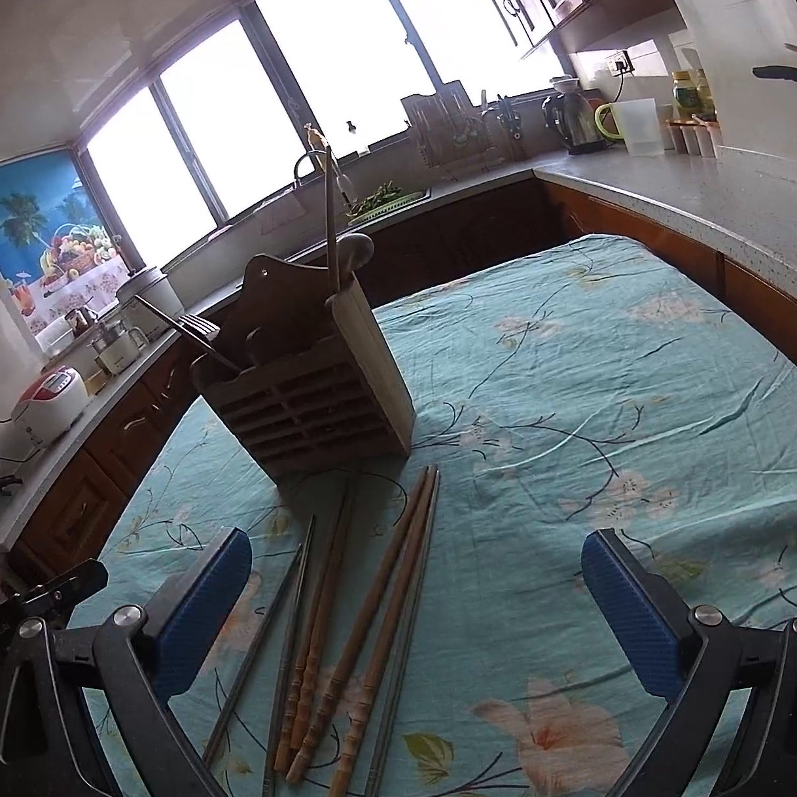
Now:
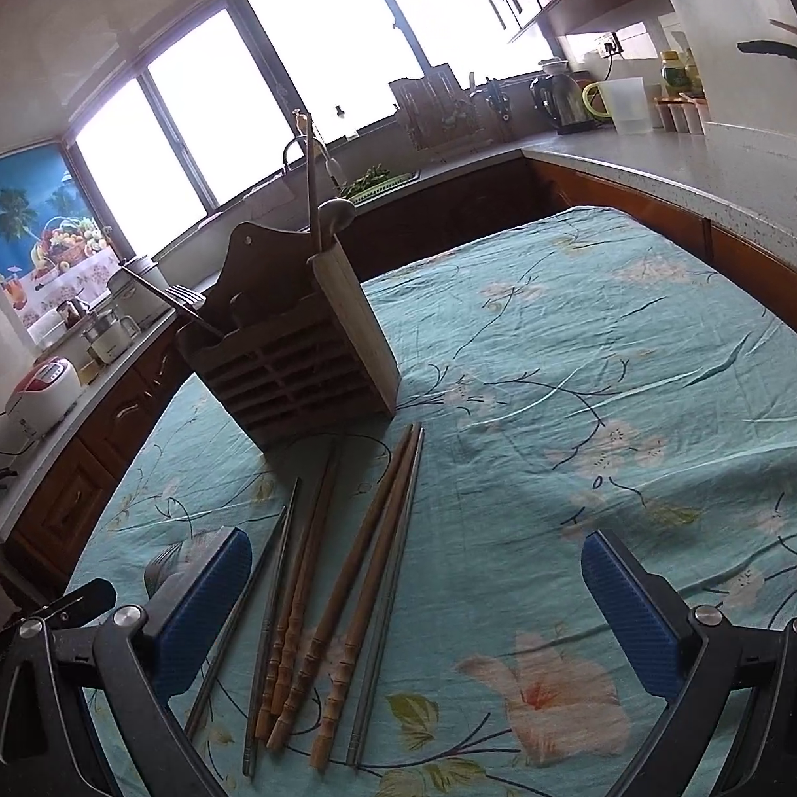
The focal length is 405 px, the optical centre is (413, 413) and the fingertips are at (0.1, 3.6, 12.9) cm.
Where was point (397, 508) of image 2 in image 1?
[414, 551]
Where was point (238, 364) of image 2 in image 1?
[254, 400]
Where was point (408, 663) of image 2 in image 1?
[424, 705]
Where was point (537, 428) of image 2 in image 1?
[552, 476]
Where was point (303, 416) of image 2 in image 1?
[318, 453]
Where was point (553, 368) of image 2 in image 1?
[568, 412]
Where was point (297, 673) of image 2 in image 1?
[315, 710]
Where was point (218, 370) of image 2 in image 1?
[234, 404]
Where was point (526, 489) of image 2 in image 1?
[540, 540]
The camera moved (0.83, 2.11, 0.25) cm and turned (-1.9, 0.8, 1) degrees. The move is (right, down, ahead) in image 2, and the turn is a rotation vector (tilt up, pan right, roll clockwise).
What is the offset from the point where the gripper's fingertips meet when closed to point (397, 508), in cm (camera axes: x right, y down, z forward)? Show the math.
Same point in image 1: (414, 551)
Lens distortion: too large to triangulate
Depth ≈ 24.3 cm
Right of the camera = (x − centre x) × depth ÷ focal length = (397 − 413) × 24.3 ÷ 405 = -1.0 cm
Down from the camera = (y − centre y) × depth ÷ focal length = (508 − 413) × 24.3 ÷ 405 = 5.7 cm
From the fingertips = (right, down, depth) − fingertips = (-1.0, 5.7, 24.3) − (0.1, 3.6, 12.9) = (-1.1, 2.1, 11.4) cm
Between the fingers? no
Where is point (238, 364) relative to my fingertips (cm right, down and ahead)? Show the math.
Same point in image 1: (254, 400)
Lens distortion: too large to triangulate
Depth ≈ 30.1 cm
Right of the camera ≈ -14.0 cm
Down from the camera ≈ -4.0 cm
From the fingertips = (right, down, depth) − fingertips = (-14.0, -4.0, 30.1) − (0.1, 3.6, 12.9) = (-14.1, -7.6, 17.2) cm
Between the fingers? no
